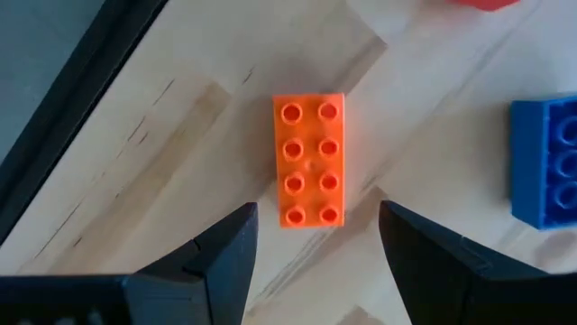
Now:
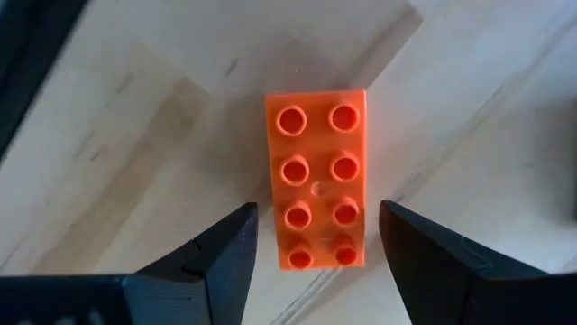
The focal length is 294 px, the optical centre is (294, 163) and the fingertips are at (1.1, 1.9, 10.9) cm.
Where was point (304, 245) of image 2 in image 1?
[298, 206]
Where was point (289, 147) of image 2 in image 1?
[290, 132]
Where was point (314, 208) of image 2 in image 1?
[306, 178]
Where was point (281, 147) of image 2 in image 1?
[284, 132]
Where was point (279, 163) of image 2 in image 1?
[282, 144]
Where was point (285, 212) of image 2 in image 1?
[285, 180]
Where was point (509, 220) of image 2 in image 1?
[456, 199]
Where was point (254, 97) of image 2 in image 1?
[264, 97]
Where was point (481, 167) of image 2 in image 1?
[434, 156]
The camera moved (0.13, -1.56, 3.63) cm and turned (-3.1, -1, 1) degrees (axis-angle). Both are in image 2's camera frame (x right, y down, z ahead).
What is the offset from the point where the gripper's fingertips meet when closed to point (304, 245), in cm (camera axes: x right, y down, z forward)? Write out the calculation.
Match in image 1: (298, 206)
Lens distortion: small
Without the rotation = (298, 206) rotated by (3.1, 1, -1) degrees = (304, 190)
Disparity in y = 190 − 245 = -55 px
Pixels from centre = 190 − 163 = 27 px
Depth = (focal length × move down − pixels from centre × move ahead) ÷ disparity = (294 × (-1.56) − 27 × 3.63) ÷ (-55) = (-458.64 − 98.01) ÷ (-55) = -556.65 ÷ (-55) = 10.1 cm
Right of the camera = (x − centre x) × depth ÷ focal length = (304 − 294) × 10.1 ÷ 294 = 0.3 cm
Down from the camera = (y − centre y) × depth ÷ focal length = (245 − 163) × 10.1 ÷ 294 = 2.8 cm
From the fingertips = (right, down, depth) − fingertips = (0.3, 2.8, 10.1) − (1.1, 1.9, 10.9) = (-0.8, 0.9, -0.8) cm
Between the fingers? yes
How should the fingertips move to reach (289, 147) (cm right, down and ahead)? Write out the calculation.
Match in image 1: (290, 132)
Lens distortion: small
Without the rotation = (290, 132) rotated by (3.1, 1, -1) degrees = (294, 116)
Disparity in y = 116 − 147 = -31 px
Pixels from centre = 116 − 163 = -47 px
Depth = (focal length × move down − pixels from centre × move ahead) ÷ disparity = (294 × (-1.56) − (-47) × 3.63) ÷ (-31) = (-458.64 − (-170.61)) ÷ (-31) = -288.03 ÷ (-31) = 9.3 cm
Right of the camera = (x − centre x) × depth ÷ focal length = (289 − 294) × 9.3 ÷ 294 = -0.2 cm
Down from the camera = (y − centre y) × depth ÷ focal length = (147 − 163) × 9.3 ÷ 294 = -0.5 cm
From the fingertips = (right, down, depth) − fingertips = (-0.2, -0.5, 9.3) − (1.1, 1.9, 10.9) = (-1.3, -2.4, -1.6) cm
Between the fingers? no
